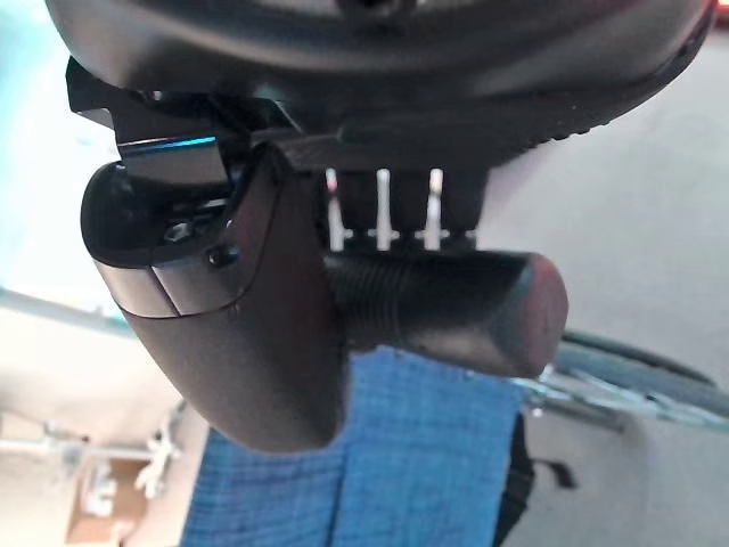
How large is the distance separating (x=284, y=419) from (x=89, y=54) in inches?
2.77

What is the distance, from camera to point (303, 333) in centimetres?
7.2

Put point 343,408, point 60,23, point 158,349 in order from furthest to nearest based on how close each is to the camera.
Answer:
point 343,408, point 158,349, point 60,23

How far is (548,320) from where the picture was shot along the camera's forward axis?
91 millimetres

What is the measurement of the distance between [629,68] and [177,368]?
0.089 meters

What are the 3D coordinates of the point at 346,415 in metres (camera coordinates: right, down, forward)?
(-0.004, 0.035, 0.093)

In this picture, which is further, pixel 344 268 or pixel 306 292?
pixel 344 268

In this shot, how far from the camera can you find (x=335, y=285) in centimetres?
9.6

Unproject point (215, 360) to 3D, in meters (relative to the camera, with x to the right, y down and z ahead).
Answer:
(-0.028, 0.014, 0.065)

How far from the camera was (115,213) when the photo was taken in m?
0.056

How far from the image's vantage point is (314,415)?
0.264 feet

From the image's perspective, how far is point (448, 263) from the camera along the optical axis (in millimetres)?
92

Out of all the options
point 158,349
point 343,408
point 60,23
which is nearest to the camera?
point 60,23

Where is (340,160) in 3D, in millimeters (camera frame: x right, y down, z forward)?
(-5, -27, 76)

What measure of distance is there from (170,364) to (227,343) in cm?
1.3

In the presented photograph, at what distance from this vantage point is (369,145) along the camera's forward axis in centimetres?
6.5

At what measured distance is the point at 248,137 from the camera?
58mm

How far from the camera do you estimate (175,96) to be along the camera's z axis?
0.172 feet

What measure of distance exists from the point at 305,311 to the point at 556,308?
0.227 ft

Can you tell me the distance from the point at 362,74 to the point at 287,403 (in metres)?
0.063

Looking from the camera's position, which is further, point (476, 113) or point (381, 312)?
point (381, 312)

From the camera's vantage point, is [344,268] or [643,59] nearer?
[643,59]
